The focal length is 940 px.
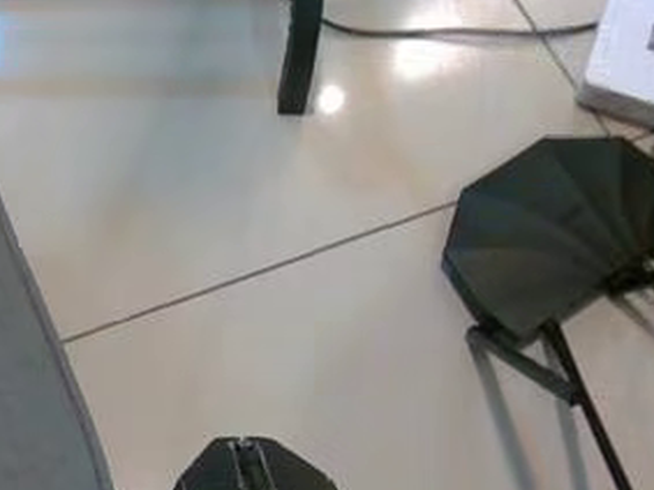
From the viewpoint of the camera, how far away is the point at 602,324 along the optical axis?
0.85 metres

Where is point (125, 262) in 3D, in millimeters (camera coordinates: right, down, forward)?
(-175, 15, 806)

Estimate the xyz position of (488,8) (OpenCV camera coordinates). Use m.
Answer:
(0.154, -0.231, 1.001)

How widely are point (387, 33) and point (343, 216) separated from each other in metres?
0.21

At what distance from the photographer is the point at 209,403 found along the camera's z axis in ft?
2.50

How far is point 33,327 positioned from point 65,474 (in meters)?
0.07

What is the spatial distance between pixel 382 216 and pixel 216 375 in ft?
0.71

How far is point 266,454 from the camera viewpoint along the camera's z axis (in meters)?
0.10

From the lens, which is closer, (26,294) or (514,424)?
(26,294)

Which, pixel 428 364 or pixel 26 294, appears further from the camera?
pixel 428 364

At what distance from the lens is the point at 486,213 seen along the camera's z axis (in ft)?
2.82

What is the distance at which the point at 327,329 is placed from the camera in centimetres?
81.1

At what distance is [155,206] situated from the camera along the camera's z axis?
83.7 cm

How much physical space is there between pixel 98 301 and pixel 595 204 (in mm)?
440

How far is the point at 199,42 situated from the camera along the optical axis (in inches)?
36.55

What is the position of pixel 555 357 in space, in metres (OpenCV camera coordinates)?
(0.190, 0.097, 0.830)

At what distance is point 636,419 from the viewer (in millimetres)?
823

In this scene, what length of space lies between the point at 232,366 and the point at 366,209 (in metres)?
0.20

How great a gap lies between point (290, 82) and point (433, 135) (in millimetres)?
144

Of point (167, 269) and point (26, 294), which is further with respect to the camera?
point (167, 269)

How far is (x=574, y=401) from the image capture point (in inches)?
30.56
